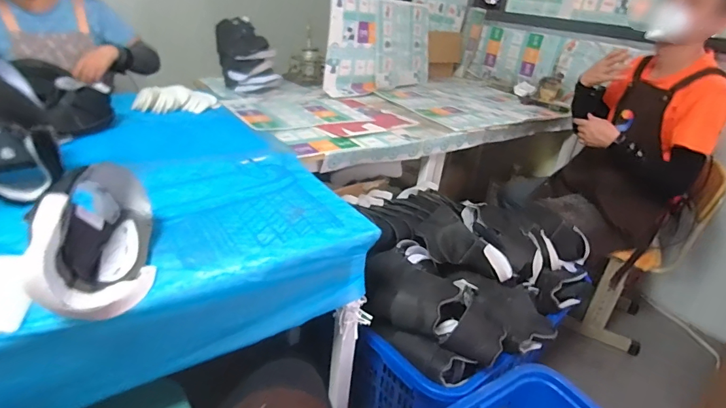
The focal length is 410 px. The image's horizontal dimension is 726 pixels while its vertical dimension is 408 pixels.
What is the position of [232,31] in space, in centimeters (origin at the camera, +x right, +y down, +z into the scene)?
(-54.5, -71.9, 170.1)

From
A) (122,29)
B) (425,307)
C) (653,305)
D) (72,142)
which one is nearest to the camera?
(425,307)

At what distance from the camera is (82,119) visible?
3.702ft

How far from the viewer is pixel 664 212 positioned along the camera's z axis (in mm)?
1405

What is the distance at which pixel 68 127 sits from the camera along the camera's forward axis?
1111 mm

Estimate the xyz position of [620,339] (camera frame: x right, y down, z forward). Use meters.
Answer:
(1.044, 0.550, 1.653)

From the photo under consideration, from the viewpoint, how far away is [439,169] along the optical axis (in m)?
1.56

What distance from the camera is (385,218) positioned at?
1.21m

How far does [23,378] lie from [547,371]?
3.348 ft

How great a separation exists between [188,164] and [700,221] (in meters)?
1.63

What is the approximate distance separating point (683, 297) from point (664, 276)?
0.568ft

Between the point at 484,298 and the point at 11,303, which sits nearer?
the point at 11,303

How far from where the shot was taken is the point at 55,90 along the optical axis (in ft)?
3.71

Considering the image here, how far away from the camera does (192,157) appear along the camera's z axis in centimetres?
108.3

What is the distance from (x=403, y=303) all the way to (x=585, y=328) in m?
1.11

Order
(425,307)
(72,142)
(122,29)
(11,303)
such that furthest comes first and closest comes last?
(122,29)
(72,142)
(425,307)
(11,303)

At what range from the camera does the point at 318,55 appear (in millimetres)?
1939

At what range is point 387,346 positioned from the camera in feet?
3.38

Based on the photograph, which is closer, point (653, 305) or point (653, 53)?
point (653, 53)

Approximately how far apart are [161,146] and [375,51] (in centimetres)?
112.4

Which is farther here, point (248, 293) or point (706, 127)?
point (706, 127)

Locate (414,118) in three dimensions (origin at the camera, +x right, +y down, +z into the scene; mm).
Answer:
(203, -340, 1613)

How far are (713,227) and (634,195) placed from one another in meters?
0.70
